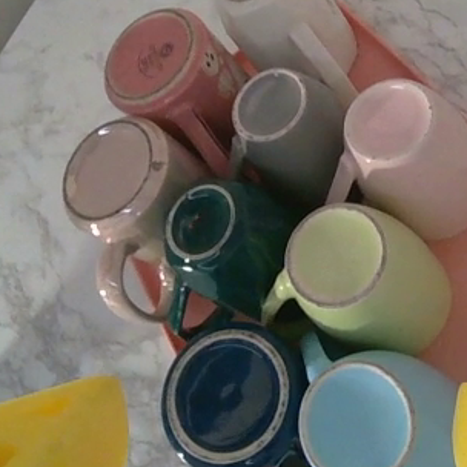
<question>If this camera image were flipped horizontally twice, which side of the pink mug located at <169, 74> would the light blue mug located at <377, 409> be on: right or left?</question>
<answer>right</answer>
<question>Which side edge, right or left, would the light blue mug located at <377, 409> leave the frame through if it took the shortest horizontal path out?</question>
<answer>right</answer>
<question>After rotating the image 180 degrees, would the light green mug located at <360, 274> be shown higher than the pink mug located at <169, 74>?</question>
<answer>yes</answer>
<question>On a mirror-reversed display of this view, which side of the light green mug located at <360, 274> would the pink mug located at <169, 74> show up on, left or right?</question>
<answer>right</answer>
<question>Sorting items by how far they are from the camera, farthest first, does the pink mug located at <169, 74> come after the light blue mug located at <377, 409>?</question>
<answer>no</answer>
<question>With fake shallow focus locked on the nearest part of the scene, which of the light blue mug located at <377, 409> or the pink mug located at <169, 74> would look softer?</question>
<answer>the pink mug</answer>
